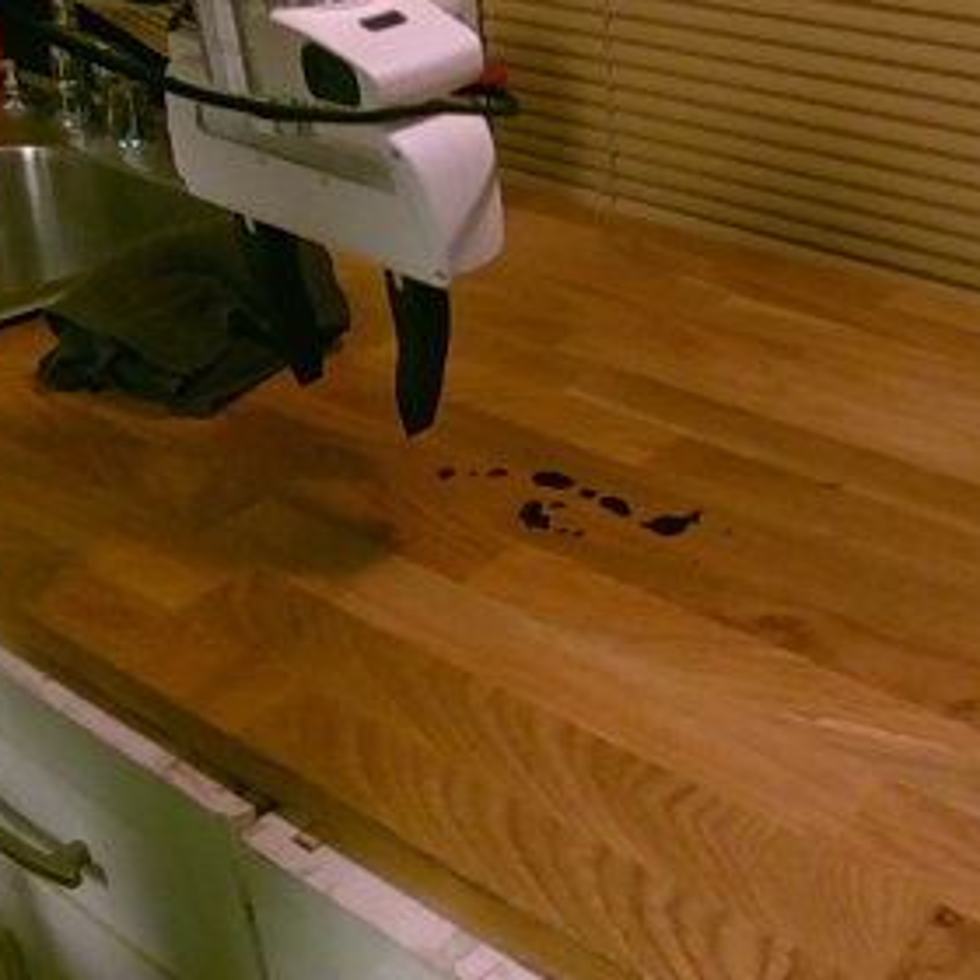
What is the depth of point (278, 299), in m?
0.70
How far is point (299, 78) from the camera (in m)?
0.57
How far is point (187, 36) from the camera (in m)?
0.66
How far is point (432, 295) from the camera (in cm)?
64.0
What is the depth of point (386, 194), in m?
0.59
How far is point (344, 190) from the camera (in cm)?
61.3
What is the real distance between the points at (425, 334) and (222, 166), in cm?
13.1
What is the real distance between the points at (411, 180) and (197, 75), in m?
0.15
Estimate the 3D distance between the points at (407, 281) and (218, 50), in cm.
12.3
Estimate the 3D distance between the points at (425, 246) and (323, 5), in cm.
10.4
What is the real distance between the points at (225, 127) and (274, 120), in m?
0.07
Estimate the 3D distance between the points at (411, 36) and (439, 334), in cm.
14.3
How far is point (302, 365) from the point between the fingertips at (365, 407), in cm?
4.3
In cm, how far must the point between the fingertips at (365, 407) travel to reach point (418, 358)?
7.4
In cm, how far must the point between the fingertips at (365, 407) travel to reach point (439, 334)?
8.0
